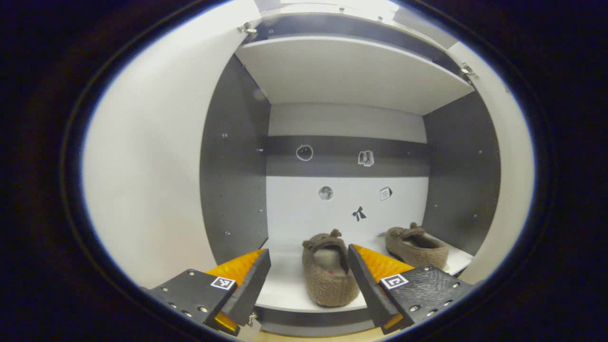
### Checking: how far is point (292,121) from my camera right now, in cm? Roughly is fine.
40 centimeters.

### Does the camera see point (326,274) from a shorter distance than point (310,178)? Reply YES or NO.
YES

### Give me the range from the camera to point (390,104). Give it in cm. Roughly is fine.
I'd estimate 35 centimeters.

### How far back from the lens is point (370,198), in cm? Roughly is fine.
Approximately 40 centimeters.

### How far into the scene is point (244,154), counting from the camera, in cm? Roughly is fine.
28 centimeters or so.

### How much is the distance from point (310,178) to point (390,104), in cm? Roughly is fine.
That's roughly 35 centimeters.

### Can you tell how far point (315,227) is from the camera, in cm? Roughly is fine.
Around 42 centimeters.

